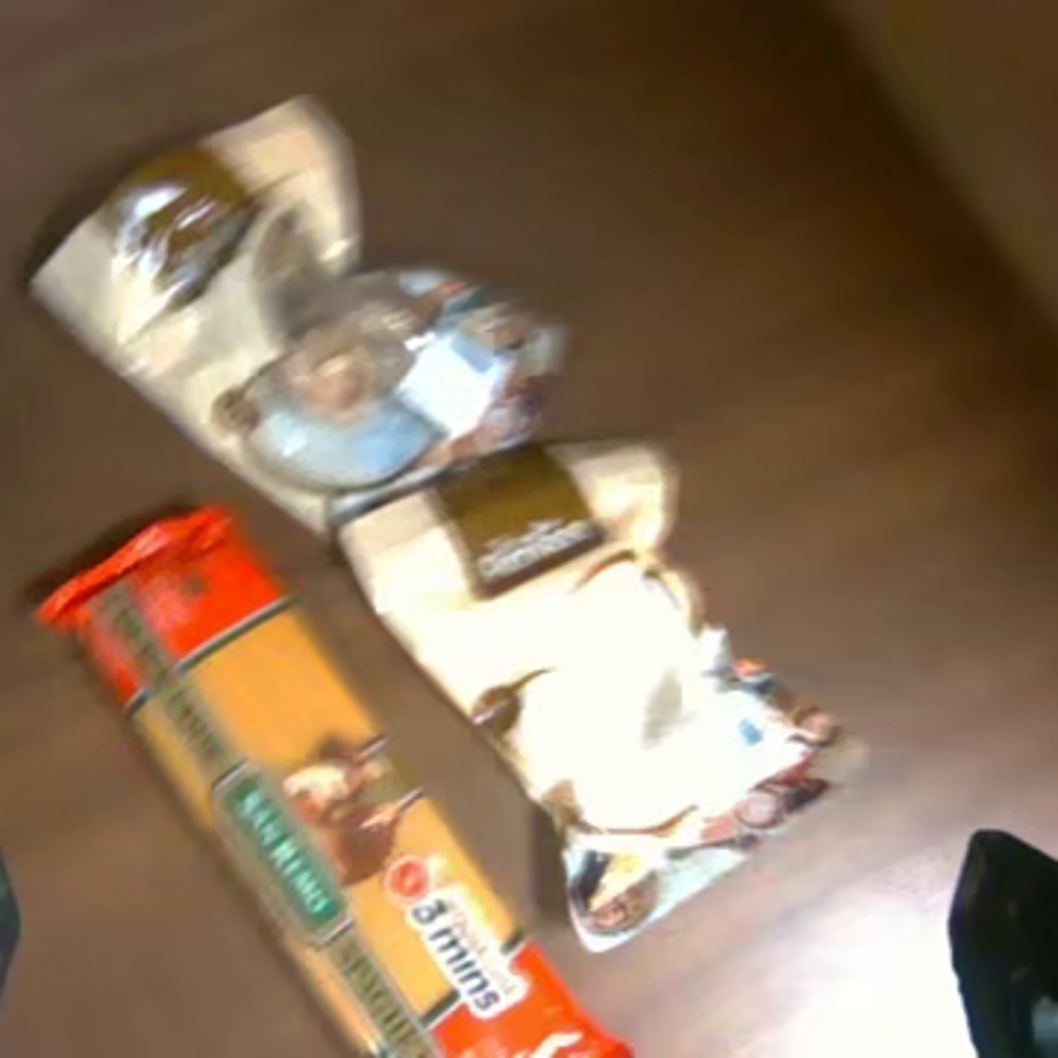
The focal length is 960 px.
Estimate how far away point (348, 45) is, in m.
0.568
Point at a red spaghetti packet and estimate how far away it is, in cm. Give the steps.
Pixel: (430, 980)
Edges: (254, 889), (400, 779)
Apparent span = √((400 - 254)² + (889 - 779)²) = 183 px
Actual span ≈ 7.5 cm
Depth = focal length × actual span / apparent span = 960 × 7.5 / 183 = 39.3 cm
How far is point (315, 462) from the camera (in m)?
0.482
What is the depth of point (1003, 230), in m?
0.578
